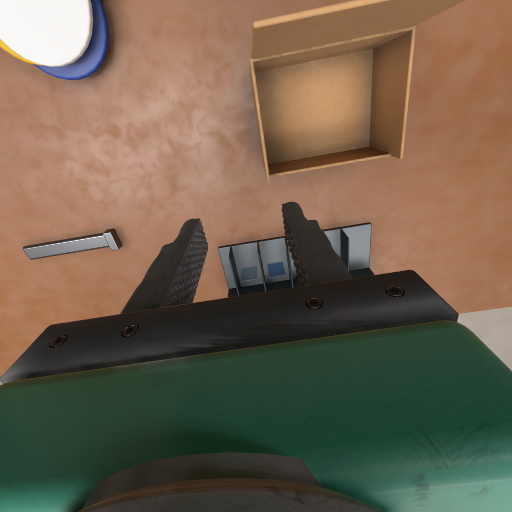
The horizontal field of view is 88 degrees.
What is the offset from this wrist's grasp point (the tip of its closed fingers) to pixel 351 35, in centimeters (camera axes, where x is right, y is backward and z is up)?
(9.8, -6.3, 18.7)

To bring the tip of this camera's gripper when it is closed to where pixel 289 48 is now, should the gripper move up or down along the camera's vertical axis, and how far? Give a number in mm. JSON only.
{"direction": "up", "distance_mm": 179}

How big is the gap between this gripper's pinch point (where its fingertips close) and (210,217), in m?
0.290

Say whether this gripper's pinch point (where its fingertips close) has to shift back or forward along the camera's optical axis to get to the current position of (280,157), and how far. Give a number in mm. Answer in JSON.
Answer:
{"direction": "forward", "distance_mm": 228}

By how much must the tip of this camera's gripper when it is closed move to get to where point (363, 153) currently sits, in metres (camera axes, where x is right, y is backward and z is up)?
(0.160, -0.187, 0.124)

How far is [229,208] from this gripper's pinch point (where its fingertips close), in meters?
0.280

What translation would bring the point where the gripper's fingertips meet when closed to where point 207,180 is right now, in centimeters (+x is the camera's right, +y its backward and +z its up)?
(-7.1, -24.6, 10.3)

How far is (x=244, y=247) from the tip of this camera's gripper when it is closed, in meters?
0.299

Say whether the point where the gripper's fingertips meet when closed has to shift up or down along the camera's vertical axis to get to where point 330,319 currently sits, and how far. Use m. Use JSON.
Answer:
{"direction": "down", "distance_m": 0.036}

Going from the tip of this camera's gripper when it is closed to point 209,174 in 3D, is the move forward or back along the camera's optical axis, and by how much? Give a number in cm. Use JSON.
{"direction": "forward", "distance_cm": 24.2}

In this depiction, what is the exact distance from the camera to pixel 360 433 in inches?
1.60

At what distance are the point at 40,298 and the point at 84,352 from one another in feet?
2.025

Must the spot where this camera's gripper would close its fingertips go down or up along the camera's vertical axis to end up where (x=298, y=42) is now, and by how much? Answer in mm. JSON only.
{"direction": "up", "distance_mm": 169}

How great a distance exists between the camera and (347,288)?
7.2 cm

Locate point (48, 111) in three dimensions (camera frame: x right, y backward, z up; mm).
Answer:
(-298, -378, 207)

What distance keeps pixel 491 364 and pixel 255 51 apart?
11.11 inches

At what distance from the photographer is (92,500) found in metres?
0.039

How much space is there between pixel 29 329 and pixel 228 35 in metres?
0.684

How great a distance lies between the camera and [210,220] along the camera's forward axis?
464mm

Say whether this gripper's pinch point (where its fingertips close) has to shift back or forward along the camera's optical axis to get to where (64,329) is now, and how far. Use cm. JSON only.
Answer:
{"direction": "back", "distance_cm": 10.7}
